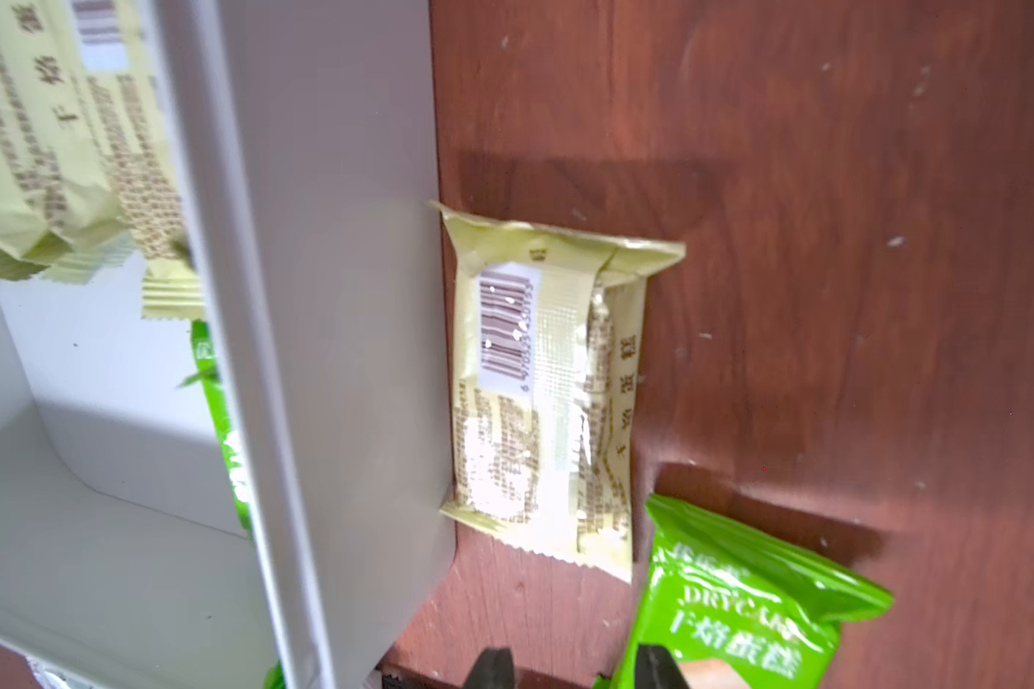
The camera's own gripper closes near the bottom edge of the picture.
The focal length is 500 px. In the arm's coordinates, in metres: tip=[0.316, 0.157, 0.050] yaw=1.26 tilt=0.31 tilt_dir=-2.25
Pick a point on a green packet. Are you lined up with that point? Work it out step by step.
Green packet: at (736, 629)
Spot straight below the gripper: (622, 575)
Offset right in the picture ≈ 0.028 m
Offset up in the picture ≈ -0.003 m
Picture right, in the arm's axes = (cos(yaw), sin(yaw)) = (cos(1.26), sin(1.26)) = (0.306, 0.952)
Picture up, in the arm's axes = (-sin(yaw), cos(yaw)) = (-0.952, 0.306)
Move = offset right * picture right + offset up * picture up = 0.028 * (0.306, 0.952) + (-0.003) * (-0.952, 0.306) = (0.011, 0.026) m
Target = tip + move = (0.316, 0.157) + (0.011, 0.026) = (0.327, 0.183) m
Length of the move = sqrt(0.011^2 + 0.026^2) = 0.028 m
Lined up (within 0.02 m)? 0.028 >= 0.02, so no
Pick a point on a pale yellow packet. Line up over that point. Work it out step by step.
Pale yellow packet: at (546, 399)
Spot straight below the gripper: (622, 575)
Offset right in the picture ≈ -0.016 m
Offset up in the picture ≈ 0.044 m
Picture right, in the arm's axes = (cos(yaw), sin(yaw)) = (cos(1.26), sin(1.26)) = (0.306, 0.952)
Picture up, in the arm's axes = (-sin(yaw), cos(yaw)) = (-0.952, 0.306)
Move = offset right * picture right + offset up * picture up = -0.016 * (0.306, 0.952) + 0.044 * (-0.952, 0.306) = (-0.047, -0.002) m
Target = tip + move = (0.316, 0.157) + (-0.047, -0.002) = (0.269, 0.155) m
Length of the move = sqrt((-0.047)^2 + (-0.002)^2) = 0.047 m
Lined up before the move (within 0.02 m)? 0.047 >= 0.02, so no
